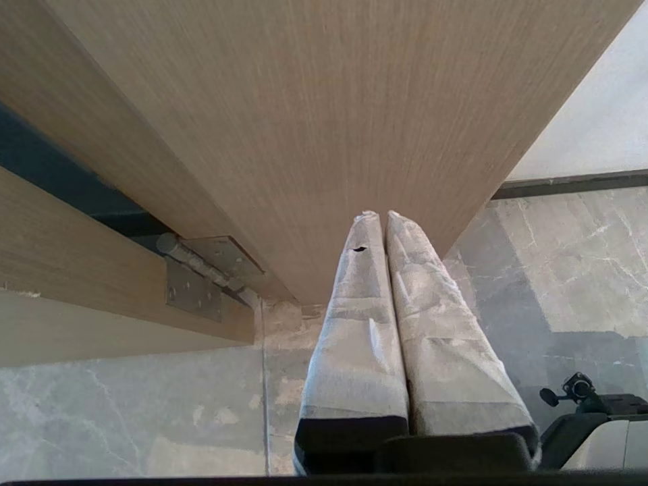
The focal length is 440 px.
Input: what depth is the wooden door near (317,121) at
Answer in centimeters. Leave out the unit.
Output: 19.5
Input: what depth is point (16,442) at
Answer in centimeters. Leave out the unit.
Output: 65.5
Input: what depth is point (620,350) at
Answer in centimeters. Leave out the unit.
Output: 64.0
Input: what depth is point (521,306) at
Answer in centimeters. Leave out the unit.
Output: 66.8
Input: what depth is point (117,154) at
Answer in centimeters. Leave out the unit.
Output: 23.8
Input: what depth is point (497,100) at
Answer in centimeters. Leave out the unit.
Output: 18.6
